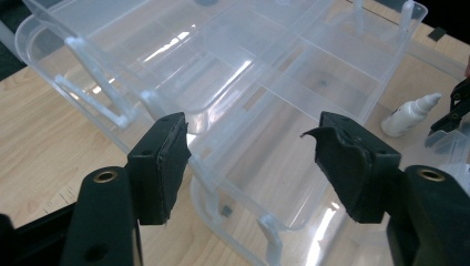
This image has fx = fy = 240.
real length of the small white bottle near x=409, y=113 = 8.4 cm.
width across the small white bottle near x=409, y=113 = 2.7 cm.
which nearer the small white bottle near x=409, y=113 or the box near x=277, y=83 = The small white bottle.
